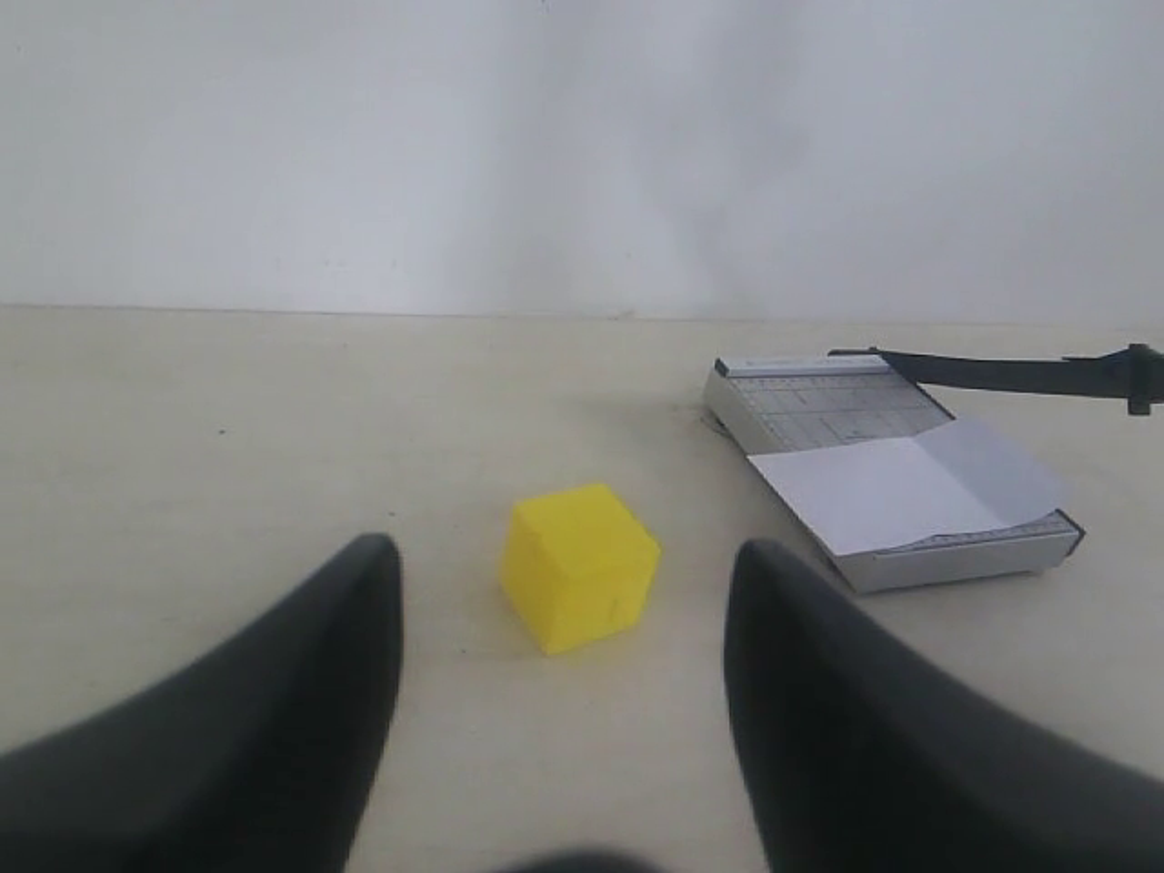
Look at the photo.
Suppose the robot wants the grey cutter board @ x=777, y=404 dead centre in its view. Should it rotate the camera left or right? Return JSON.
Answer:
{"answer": "right"}
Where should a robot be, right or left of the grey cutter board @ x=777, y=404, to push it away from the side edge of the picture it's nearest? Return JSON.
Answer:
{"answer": "right"}
